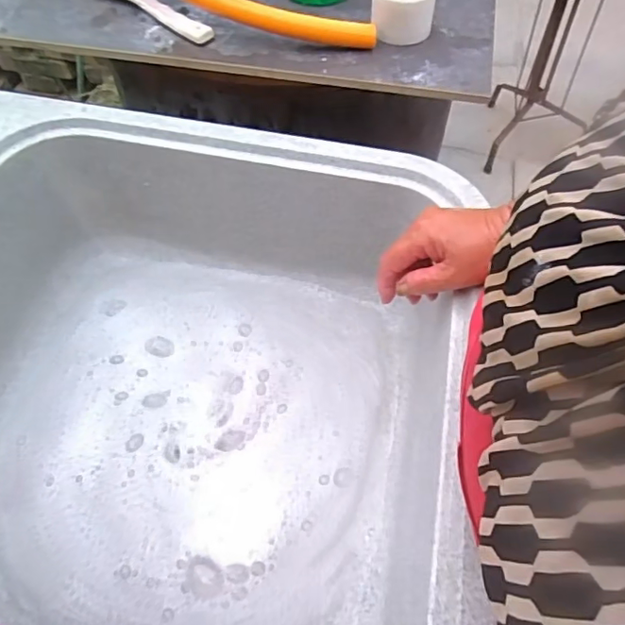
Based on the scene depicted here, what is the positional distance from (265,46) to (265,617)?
0.53 m

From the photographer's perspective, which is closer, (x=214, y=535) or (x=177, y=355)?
(x=214, y=535)

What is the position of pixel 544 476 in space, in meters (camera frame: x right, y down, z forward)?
(0.082, 0.056, 0.194)

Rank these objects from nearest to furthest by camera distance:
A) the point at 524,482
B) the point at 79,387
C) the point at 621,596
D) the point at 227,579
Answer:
the point at 621,596
the point at 524,482
the point at 227,579
the point at 79,387

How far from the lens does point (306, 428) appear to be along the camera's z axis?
1.848 ft

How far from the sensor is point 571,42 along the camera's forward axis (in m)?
1.53

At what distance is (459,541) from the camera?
0.34 metres

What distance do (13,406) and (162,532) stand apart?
21.4 cm

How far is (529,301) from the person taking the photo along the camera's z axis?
0.738 ft

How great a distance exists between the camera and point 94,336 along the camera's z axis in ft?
2.05

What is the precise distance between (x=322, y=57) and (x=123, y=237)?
0.32 meters

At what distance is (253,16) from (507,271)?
41.8cm

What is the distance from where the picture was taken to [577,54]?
1.59 meters

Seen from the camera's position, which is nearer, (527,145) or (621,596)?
(621,596)

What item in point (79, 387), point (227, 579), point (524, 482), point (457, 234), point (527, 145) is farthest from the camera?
point (527, 145)

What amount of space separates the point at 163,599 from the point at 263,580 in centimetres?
8.5

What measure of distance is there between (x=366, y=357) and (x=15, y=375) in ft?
1.24

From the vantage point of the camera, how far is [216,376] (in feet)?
1.97

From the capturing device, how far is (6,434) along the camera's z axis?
57.1 centimetres

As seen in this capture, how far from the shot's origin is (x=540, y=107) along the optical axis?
168.0 centimetres

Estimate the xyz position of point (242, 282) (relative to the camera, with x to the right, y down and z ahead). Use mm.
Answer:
(-84, -40, 661)

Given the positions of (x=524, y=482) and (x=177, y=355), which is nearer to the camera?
(x=524, y=482)

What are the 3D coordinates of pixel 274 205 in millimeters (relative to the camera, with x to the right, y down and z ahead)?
(-40, -118, 572)
